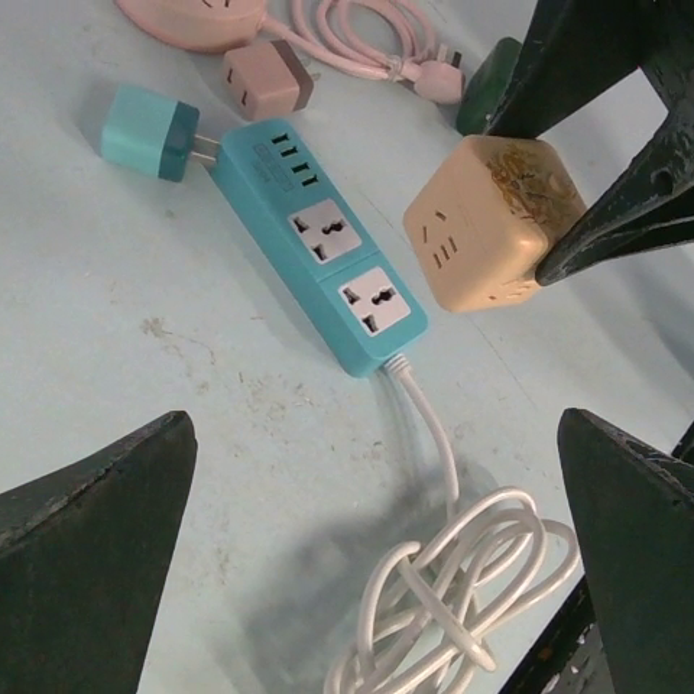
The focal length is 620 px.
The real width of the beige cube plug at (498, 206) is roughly 0.08 metres.
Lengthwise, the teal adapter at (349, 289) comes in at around 0.16 metres.
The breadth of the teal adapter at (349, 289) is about 0.06 metres.
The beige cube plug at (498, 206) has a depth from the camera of 0.24 metres.
